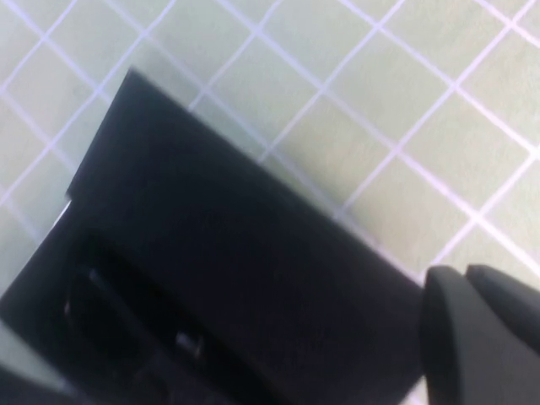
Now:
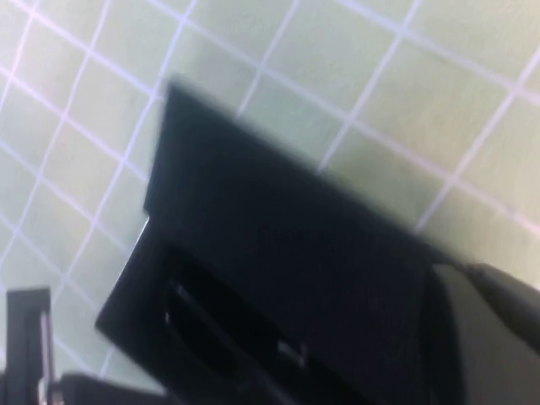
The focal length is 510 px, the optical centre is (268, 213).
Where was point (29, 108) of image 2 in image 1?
out of view
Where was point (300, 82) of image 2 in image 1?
[235, 109]
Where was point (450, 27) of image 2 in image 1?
[357, 95]
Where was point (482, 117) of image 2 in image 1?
[369, 167]
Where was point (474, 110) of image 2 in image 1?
[365, 161]
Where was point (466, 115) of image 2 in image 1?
[358, 162]
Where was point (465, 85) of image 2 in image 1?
[361, 140]
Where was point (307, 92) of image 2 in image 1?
[239, 118]
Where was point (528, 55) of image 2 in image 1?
[409, 128]
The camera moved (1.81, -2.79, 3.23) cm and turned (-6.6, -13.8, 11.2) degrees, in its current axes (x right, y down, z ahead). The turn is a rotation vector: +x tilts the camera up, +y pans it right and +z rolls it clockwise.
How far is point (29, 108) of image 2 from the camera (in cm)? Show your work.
In image 1: out of view, so can't triangulate
Depth by eye ≈ 28.8 cm
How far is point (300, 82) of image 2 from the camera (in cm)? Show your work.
In image 1: (235, 109)
Lens distortion: small
With the camera's turn undone = (235, 109) rotated by (6.6, 13.8, -11.2) degrees = (333, 42)
Parallax in y = 42 - 82 = -40 px
Pixels from centre = 42 - 213 = -171 px
Depth = (focal length × move down - pixels from centre × move ahead) / parallax = (510 × (-2.79) - (-171) × 3.23) / (-40) = (-1422.9 - (-552.33)) / (-40) = -870.57 / (-40) = 21.8 cm
